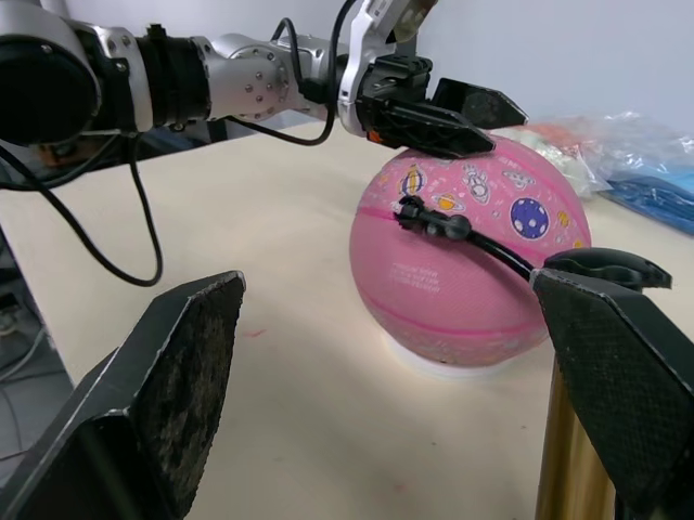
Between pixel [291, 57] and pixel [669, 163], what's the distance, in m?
0.566 metres

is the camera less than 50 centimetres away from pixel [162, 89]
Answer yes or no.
yes

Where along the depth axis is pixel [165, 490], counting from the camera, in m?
0.062 metres

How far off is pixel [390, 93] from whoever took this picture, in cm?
27.6 centimetres

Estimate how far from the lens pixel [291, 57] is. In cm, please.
31.8 centimetres

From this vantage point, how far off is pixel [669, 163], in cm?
59.0 centimetres

